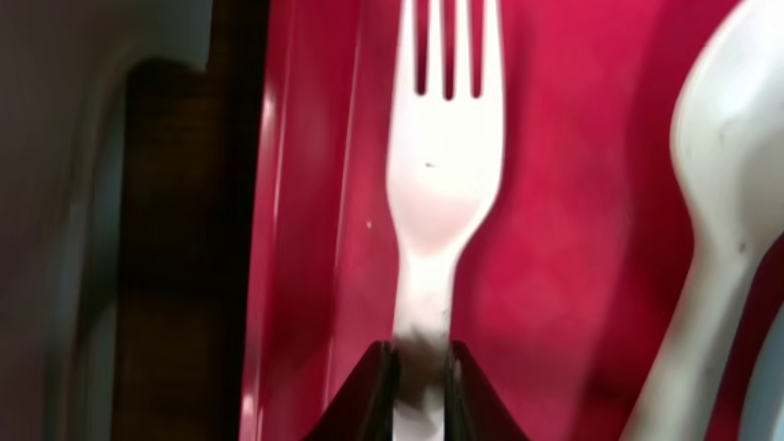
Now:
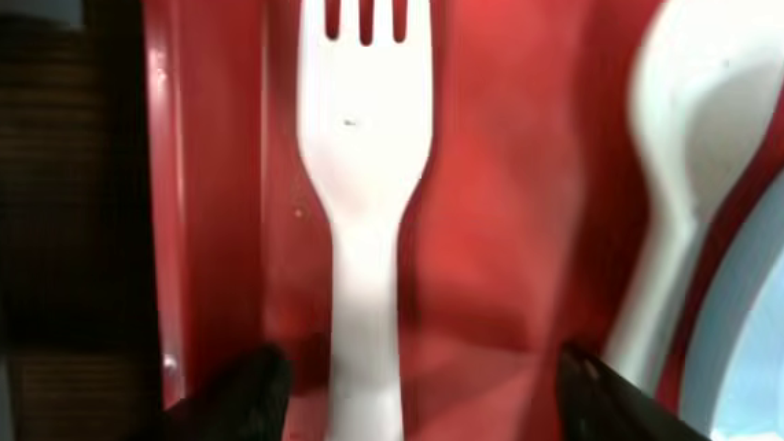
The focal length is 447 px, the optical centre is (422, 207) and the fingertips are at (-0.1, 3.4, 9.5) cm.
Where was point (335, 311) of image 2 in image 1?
[396, 325]
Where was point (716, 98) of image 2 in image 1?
[774, 139]
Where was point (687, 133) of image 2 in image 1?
[739, 171]
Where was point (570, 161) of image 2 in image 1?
[622, 196]
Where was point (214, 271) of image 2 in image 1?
[296, 270]
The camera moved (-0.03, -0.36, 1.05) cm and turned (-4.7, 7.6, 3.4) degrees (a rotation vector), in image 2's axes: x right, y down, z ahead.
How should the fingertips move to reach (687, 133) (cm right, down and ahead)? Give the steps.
In image 1: (739, 171)
Lens distortion: small
With the camera's turn undone = (739, 171) rotated by (4.7, -7.6, -3.4) degrees = (657, 122)
Disparity in x = 657 − 687 = -30 px
Pixels from centre = 657 − 422 = 235 px
Depth = (focal length × move right − pixels from centre × move ahead) ÷ disparity = (447 × (-0.03) − 235 × 1.05) ÷ (-30) = (-13.41 − 246.75) ÷ (-30) = -260.16 ÷ (-30) = 8.7 cm
Right of the camera = (x − centre x) × depth ÷ focal length = (687 − 422) × 8.7 ÷ 447 = 5.2 cm
Down from the camera = (y − centre y) × depth ÷ focal length = (133 − 207) × 8.7 ÷ 447 = -1.4 cm
From the fingertips = (right, down, depth) − fingertips = (5.2, -1.4, 8.7) − (-0.1, 3.4, 9.5) = (5.3, -4.8, -0.8) cm
Between the fingers? no
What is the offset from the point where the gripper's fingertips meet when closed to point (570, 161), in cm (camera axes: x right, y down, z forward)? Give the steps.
In image 1: (622, 196)
Lens distortion: small
With the camera's turn undone = (622, 196) rotated by (4.7, -7.6, -3.4) degrees = (553, 151)
Disparity in x = 553 − 570 = -17 px
Pixels from centre = 553 − 422 = 131 px
Depth = (focal length × move right − pixels from centre × move ahead) ÷ disparity = (447 × (-0.03) − 131 × 1.05) ÷ (-17) = (-13.41 − 137.55) ÷ (-17) = -150.96 ÷ (-17) = 8.9 cm
Right of the camera = (x − centre x) × depth ÷ focal length = (570 − 422) × 8.9 ÷ 447 = 2.9 cm
Down from the camera = (y − centre y) × depth ÷ focal length = (161 − 207) × 8.9 ÷ 447 = -0.9 cm
From the fingertips = (right, down, depth) − fingertips = (2.9, -0.9, 8.9) − (-0.1, 3.4, 9.5) = (3.0, -4.3, -0.6) cm
Between the fingers? no
